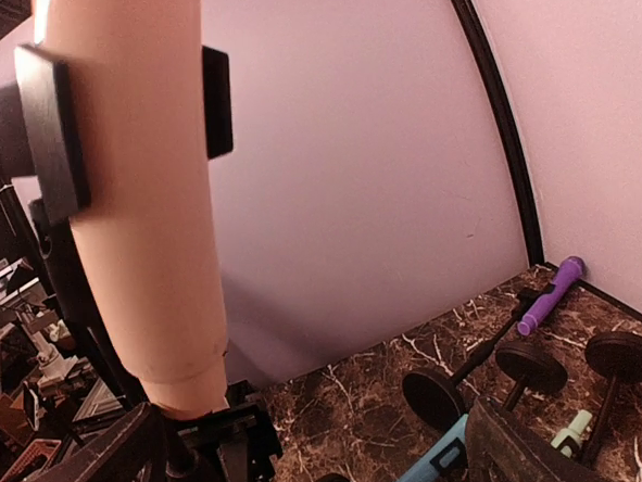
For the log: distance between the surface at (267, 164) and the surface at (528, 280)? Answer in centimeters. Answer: 58.0
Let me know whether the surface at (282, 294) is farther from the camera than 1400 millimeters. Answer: no
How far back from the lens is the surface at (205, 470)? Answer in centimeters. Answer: 15.1
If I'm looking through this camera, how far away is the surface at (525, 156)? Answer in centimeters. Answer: 69.1
